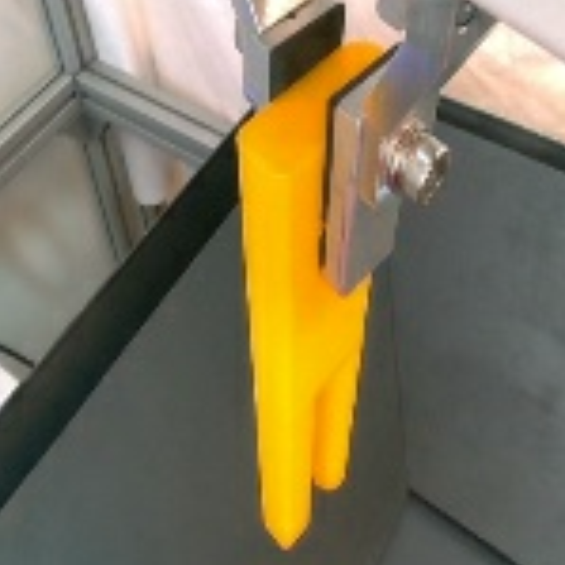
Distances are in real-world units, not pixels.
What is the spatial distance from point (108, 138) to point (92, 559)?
654 millimetres

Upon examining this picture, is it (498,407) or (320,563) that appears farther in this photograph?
(498,407)

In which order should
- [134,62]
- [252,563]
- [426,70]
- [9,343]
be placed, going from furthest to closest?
[9,343]
[134,62]
[252,563]
[426,70]

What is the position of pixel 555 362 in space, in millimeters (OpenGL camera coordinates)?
(186, -41, -400)

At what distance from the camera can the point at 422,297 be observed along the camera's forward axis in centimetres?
44.2

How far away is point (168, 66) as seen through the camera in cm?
77.0

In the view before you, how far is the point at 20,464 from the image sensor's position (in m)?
0.337

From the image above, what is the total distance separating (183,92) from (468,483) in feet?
1.740

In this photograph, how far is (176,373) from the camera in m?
0.338

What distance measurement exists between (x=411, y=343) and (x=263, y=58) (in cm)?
33.8

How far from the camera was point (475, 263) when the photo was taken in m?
0.427

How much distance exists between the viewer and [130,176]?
0.868m

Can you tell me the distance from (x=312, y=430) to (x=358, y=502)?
0.224 metres

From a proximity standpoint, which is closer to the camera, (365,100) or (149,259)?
(365,100)

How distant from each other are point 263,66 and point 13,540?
232 mm

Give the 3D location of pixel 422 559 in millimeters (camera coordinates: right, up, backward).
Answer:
(102, -151, -419)

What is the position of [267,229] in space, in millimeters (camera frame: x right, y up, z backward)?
(-3, 9, -138)

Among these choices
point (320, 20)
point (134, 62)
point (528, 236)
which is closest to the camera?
point (320, 20)

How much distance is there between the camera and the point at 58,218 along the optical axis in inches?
36.91

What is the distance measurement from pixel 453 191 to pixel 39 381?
297mm

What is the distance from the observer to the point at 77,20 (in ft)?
2.617

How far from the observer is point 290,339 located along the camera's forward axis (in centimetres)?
16.1

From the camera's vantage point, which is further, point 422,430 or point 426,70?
point 422,430
